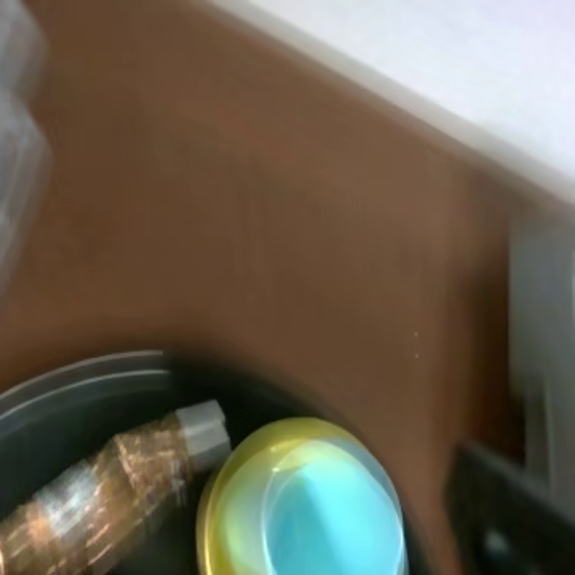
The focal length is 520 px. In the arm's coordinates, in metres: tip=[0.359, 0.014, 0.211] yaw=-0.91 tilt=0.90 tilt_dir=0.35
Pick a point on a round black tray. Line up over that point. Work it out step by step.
Round black tray: pixel (48, 422)
Going straight down, the gripper lands at: (66, 486)
Error right in the image ≈ -0.013 m
Error up in the image ≈ 0.034 m
Image right, in the arm's axes = (cos(yaw), sin(yaw)) = (cos(-0.91), sin(-0.91)) = (0.614, -0.790)
Image up, in the arm's axes = (-sin(yaw), cos(yaw)) = (0.790, 0.614)
Move = error right × image right + error up × image up = -0.013 × (0.614, -0.790) + 0.034 × (0.790, 0.614) = (0.019, 0.031) m
Goal = tip + move = (0.359, 0.014) + (0.019, 0.031) = (0.378, 0.045) m
Distance to move = √(0.019² + 0.031²) = 0.036 m
Lined up before the move (within 0.02 m)? 0.036 ≥ 0.02, so no
